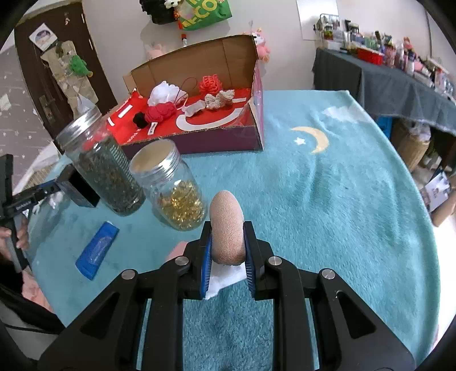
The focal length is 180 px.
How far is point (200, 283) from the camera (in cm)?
6.7
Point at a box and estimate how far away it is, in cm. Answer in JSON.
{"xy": [235, 128], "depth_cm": 18.8}
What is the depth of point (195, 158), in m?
0.236
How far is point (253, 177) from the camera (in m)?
0.190
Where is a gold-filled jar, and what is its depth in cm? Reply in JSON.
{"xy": [165, 177], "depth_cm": 11.8}
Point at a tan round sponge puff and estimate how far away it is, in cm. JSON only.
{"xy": [225, 211], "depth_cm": 10.9}
